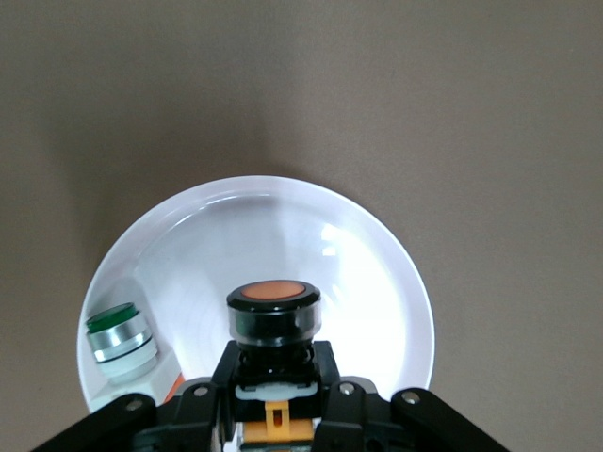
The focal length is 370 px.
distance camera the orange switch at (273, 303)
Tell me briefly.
It's roughly 11.9 cm from the lens.
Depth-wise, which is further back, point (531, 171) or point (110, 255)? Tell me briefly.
It's point (531, 171).
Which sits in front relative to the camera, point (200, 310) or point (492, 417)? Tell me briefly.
It's point (200, 310).
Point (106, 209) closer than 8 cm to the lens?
Nope.
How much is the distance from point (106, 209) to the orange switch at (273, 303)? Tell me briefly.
That's roughly 12.1 cm.
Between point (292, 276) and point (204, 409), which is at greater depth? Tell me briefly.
Point (292, 276) lies farther out.
